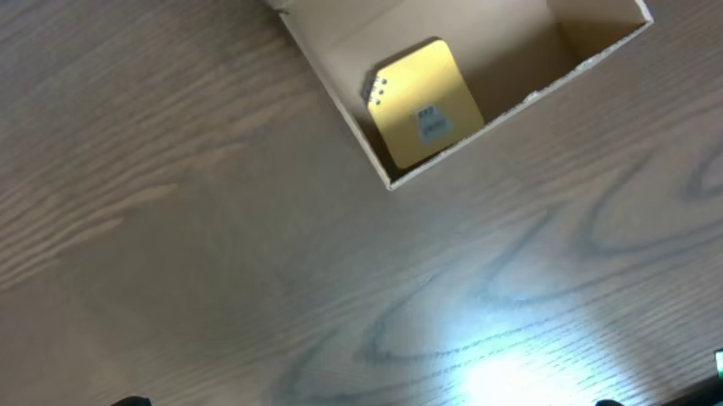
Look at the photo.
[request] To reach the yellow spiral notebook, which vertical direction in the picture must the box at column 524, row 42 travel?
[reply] Down
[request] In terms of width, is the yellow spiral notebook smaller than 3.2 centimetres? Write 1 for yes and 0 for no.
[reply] 0
